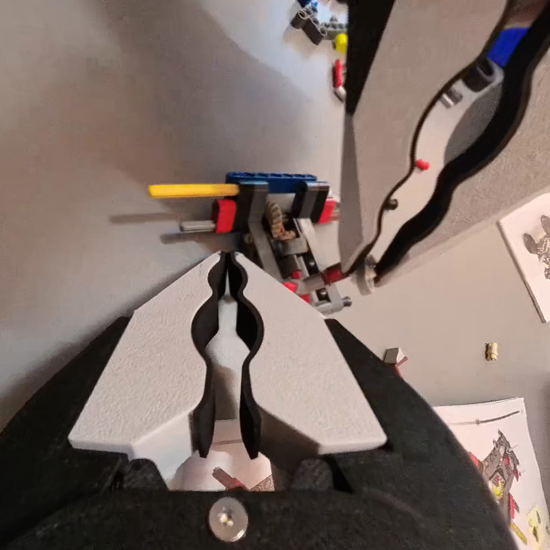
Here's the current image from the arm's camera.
[INFO] range to pixel x=234, y=3: 21.5 cm
[INFO] pixel x=234, y=3 to pixel x=112, y=431 dist: 25.4 cm
[INFO] pixel x=351, y=216 vs pixel x=297, y=425 closest: pixel x=297, y=425
